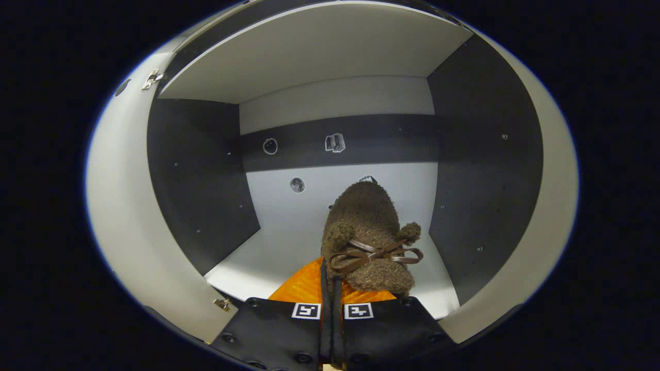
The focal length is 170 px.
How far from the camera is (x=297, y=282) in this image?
95mm

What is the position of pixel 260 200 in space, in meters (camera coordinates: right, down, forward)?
(-0.204, 0.036, 0.450)

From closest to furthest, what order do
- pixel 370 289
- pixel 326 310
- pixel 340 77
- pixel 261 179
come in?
pixel 326 310 < pixel 370 289 < pixel 340 77 < pixel 261 179

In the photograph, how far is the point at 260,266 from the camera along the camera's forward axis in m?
0.305

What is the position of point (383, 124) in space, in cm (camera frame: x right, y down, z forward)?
(11.3, -15.8, 31.7)

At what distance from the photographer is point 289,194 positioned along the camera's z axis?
42.0cm

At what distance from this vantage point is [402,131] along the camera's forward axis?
1.021ft

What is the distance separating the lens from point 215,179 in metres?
0.323

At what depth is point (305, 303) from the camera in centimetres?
7.3

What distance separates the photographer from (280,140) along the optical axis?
0.379m

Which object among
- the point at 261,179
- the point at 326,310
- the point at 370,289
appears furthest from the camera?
the point at 261,179

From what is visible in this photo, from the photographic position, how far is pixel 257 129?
0.382 metres

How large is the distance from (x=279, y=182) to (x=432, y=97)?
1.453 ft

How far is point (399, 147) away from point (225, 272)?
19.58 inches

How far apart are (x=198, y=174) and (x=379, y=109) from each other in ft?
1.390

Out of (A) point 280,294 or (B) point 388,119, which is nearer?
(A) point 280,294

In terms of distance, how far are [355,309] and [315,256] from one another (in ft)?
0.980

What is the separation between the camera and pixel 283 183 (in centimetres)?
41.4

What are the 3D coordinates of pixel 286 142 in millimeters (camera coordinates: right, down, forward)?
(-106, -127, 377)

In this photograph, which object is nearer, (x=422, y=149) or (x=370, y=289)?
(x=370, y=289)

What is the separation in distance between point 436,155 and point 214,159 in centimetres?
51.3

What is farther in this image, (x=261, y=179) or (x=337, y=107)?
(x=261, y=179)

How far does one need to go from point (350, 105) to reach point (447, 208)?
31.7 cm
